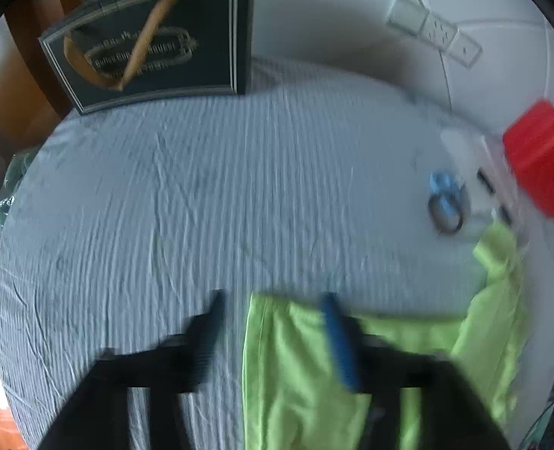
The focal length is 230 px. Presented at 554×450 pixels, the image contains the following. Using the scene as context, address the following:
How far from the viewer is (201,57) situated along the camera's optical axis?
0.680 feet

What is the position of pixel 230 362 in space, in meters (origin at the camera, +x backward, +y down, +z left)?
(-0.174, 0.119, 0.040)

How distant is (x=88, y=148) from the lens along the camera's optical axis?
23.2 cm

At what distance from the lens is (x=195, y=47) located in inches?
7.61

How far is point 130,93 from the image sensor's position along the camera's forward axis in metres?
0.24

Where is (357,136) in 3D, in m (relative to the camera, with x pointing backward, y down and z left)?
(-0.278, -0.116, -0.105)

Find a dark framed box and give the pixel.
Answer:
[147, 45]

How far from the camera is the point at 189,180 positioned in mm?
230

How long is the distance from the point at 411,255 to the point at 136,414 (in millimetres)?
336

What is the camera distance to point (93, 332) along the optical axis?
0.532 ft

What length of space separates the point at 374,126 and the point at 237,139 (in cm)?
19.2

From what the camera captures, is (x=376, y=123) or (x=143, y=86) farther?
(x=376, y=123)

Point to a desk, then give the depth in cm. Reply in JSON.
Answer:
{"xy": [158, 208], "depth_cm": 21.6}

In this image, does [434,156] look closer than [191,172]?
No

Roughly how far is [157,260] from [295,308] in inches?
5.33

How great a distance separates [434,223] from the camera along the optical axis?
0.804 feet

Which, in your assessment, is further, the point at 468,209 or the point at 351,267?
the point at 468,209

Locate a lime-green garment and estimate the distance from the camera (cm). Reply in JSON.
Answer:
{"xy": [299, 390], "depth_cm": 15.9}

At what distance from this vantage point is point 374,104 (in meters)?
0.31

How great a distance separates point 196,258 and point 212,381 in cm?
11.5
